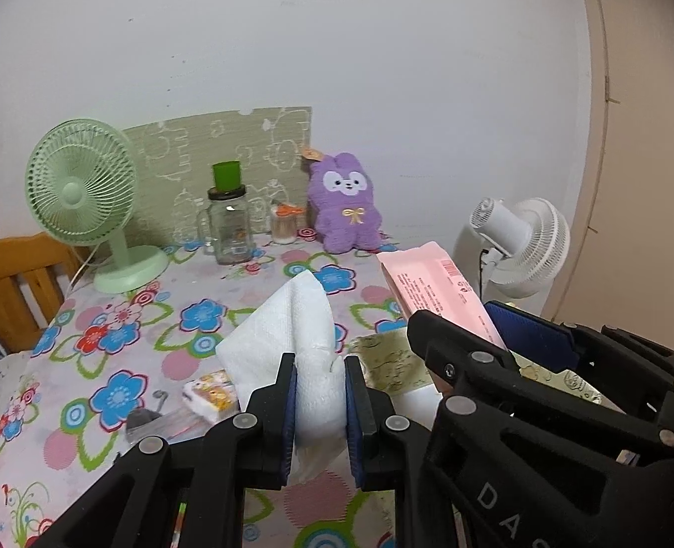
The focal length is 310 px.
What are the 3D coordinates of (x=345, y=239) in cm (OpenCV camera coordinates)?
(1.7, -6.6, 58.3)

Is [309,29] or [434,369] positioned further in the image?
[309,29]

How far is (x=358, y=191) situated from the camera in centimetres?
59.3

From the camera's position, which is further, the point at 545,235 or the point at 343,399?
the point at 545,235

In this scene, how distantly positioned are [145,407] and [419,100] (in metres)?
0.78

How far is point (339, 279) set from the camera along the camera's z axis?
1.681ft

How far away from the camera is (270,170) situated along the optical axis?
0.62 meters

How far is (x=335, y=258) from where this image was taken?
57.7 centimetres

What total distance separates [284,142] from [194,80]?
24.0cm

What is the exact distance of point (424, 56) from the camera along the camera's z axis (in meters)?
0.57

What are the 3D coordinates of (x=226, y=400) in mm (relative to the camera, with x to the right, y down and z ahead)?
(-98, 114, 247)

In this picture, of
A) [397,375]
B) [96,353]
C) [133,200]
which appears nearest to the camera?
[397,375]

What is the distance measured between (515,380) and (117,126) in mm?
719

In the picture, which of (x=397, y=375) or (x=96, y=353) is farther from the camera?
(x=96, y=353)

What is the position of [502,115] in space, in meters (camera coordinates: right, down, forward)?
(0.481, -0.454, 0.700)

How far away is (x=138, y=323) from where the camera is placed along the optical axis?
1.278ft

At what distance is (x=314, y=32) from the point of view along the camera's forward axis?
492 millimetres

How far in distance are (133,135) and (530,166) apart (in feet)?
3.61

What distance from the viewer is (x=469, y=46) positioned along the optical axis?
1.888ft

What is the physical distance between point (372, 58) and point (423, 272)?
2.048ft

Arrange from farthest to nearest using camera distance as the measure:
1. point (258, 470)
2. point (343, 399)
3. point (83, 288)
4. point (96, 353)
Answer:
1. point (83, 288)
2. point (96, 353)
3. point (343, 399)
4. point (258, 470)

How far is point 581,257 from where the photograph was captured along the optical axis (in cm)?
92.0

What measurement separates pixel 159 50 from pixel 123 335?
1.799 ft
